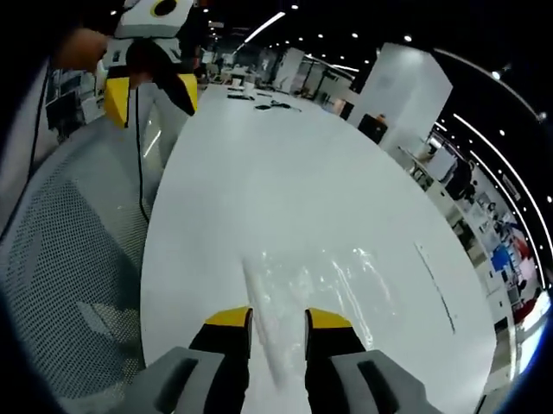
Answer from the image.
**Distance from camera to the surface at 335,117 minus distance to the surface at 374,202: what is it, in cm?**
83.2 centimeters.

**Distance from camera to the surface at 131,170 minus distance to the surface at 191,114: what is it, in cm?**
8.3 centimeters.

**Distance from camera to the surface at 339,133 minus distance to the surface at 364,279: what is it, in cm?**
61.2 centimeters.

**Distance between the surface at 335,117 and the surface at 339,133 please
I need it in cm.**
57.4 centimeters.

**For this image, determine the depth of the surface at 356,89. I need it in cm.**
254.6 centimeters.

